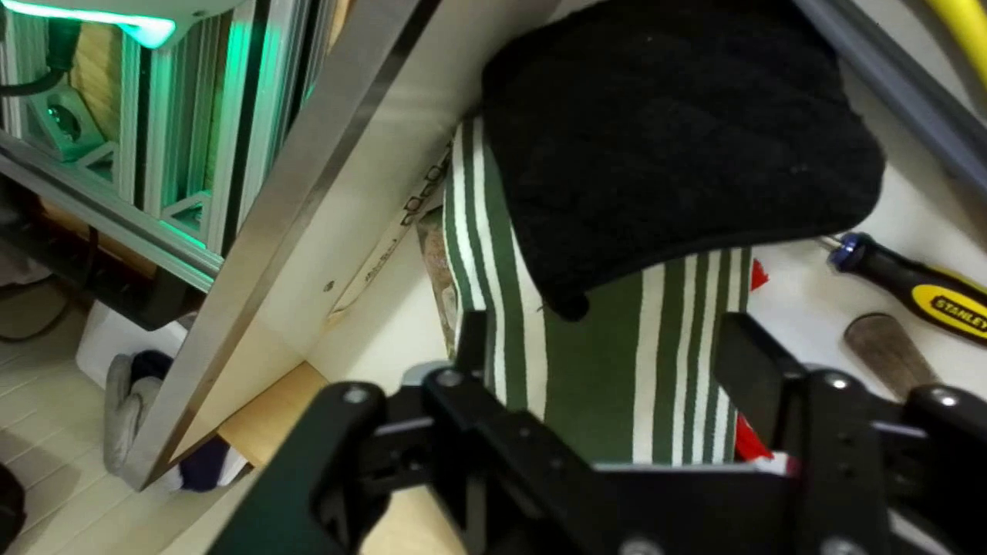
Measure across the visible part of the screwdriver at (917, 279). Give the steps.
True span ≈ 2.3 cm
Endpoints: (905, 306), (925, 264)
Span in pixels = √((925 - 905)² + (306 - 264)²) = 47 px
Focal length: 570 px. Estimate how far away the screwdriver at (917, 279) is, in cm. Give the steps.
Distance = focal length × true span / span in pixels = 570 × 2.3 / 47 = 27.9 cm
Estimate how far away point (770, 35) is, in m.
0.243
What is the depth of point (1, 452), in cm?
147.4
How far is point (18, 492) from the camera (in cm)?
138.4
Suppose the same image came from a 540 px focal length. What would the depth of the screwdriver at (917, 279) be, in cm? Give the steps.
Distance = focal length × true span / span in pixels = 540 × 2.3 / 47 = 26.4 cm
